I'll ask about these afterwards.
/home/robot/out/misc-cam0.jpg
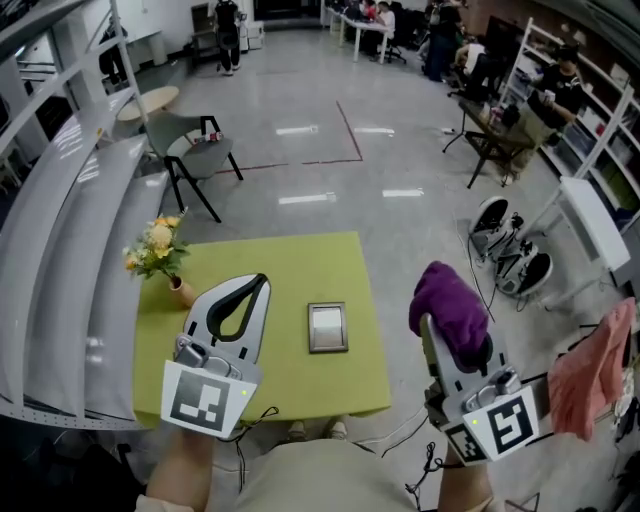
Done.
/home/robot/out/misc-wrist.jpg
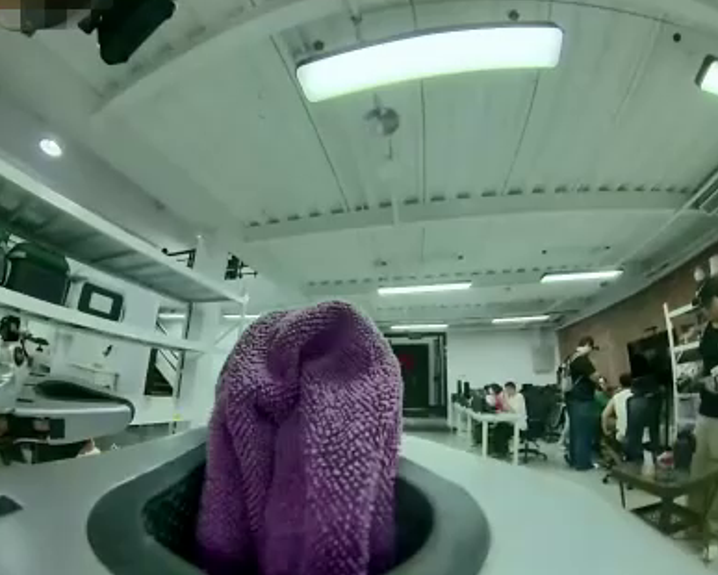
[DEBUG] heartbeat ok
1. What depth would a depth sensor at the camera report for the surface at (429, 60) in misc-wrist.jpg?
roughly 1.02 m
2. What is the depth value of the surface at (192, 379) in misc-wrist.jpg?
roughly 1.94 m
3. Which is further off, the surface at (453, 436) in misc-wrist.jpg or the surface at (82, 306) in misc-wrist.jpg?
the surface at (453, 436) in misc-wrist.jpg
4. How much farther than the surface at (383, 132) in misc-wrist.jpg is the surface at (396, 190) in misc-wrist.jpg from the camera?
roughly 0.87 m
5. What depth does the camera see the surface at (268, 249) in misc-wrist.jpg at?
roughly 3.48 m
